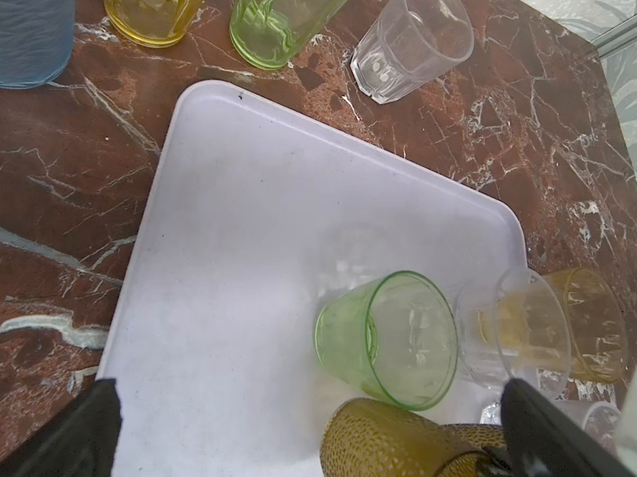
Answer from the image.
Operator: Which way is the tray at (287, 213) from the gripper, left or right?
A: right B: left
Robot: B: left
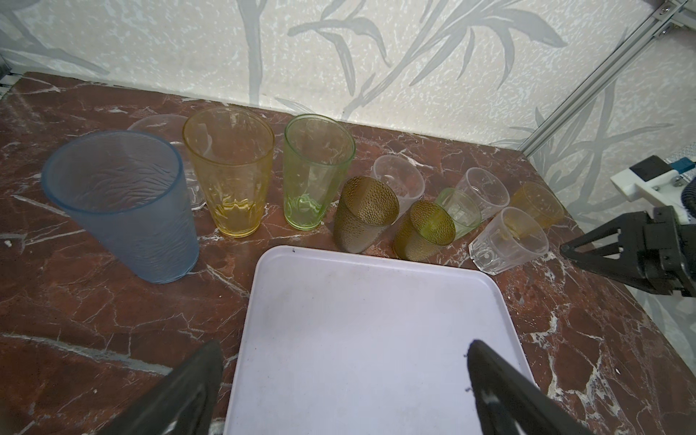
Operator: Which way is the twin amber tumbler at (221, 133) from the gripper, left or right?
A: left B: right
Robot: A: left
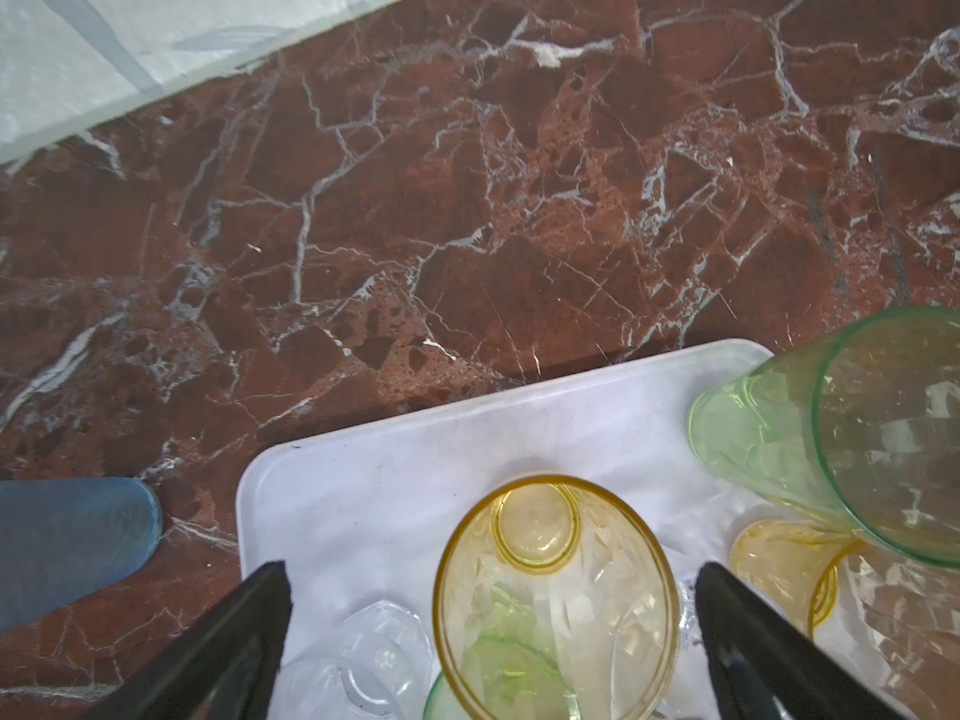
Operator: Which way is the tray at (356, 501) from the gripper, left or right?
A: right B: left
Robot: B: left
